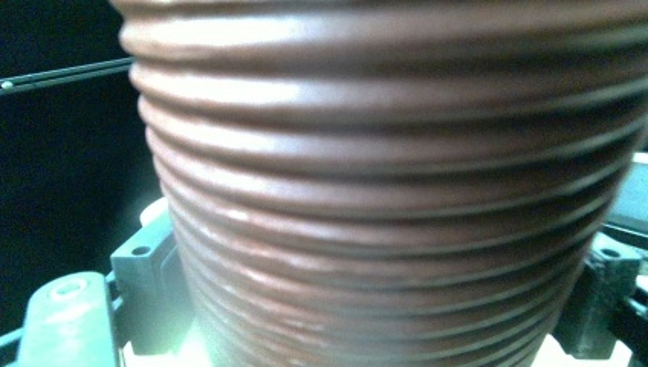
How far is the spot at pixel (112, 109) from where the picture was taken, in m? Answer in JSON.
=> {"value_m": 1.078}
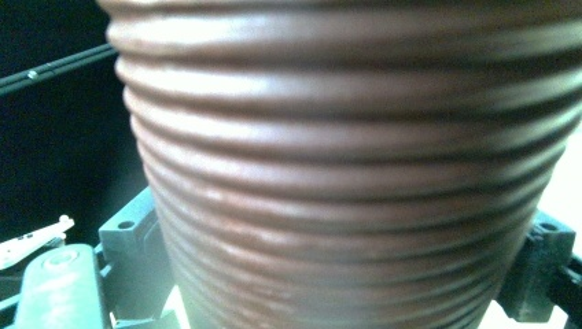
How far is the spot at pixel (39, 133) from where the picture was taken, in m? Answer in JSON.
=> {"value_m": 0.958}
